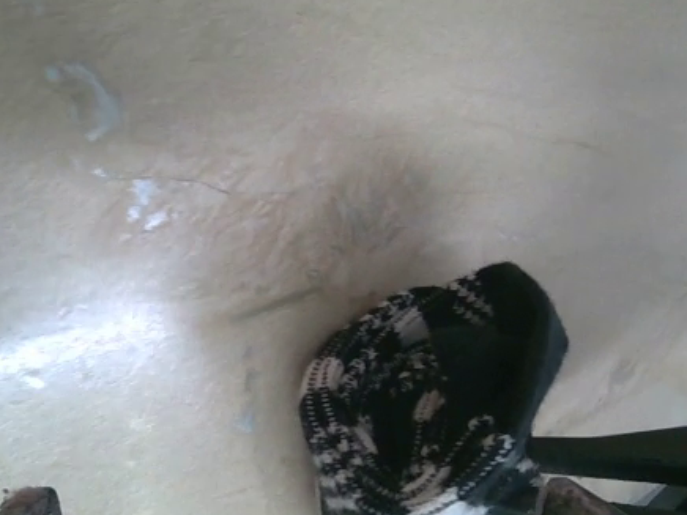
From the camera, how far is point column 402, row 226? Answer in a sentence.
The distance between the camera and point column 402, row 226 comes out to 0.168 meters.
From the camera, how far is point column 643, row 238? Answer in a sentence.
The distance between the camera and point column 643, row 238 comes out to 0.259 meters.
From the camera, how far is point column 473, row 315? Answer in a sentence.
The distance between the camera and point column 473, row 315 comes out to 0.149 meters.
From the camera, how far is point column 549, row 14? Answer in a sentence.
The distance between the camera and point column 549, row 14 comes out to 0.175 meters.
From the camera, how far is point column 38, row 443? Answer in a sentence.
The distance between the camera and point column 38, row 443 comes out to 0.121 meters.
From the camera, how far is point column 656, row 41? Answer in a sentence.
The distance between the camera and point column 656, row 41 comes out to 0.213 meters.
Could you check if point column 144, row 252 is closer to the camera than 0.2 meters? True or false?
true
